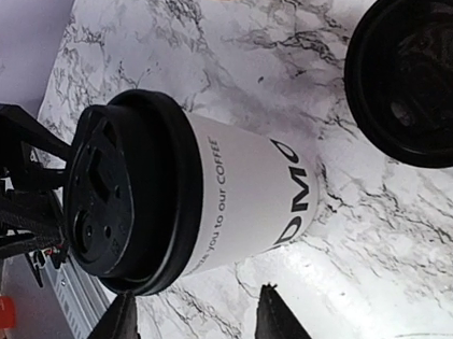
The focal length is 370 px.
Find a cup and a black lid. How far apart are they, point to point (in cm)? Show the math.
Cup: at (175, 194), depth ≈ 12.6 cm
Black lid: at (436, 67), depth ≈ 15.3 cm
Difference in the image plane ≈ 13.5 cm
Depth difference = 15.3 − 12.6 = 2.7 cm
Distance = √(difference in the image plane² + depth difference²) = √(13.5² + 2.7²) = 13.8 cm
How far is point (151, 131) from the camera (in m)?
0.136
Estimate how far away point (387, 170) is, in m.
0.170
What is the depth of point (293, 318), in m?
0.076
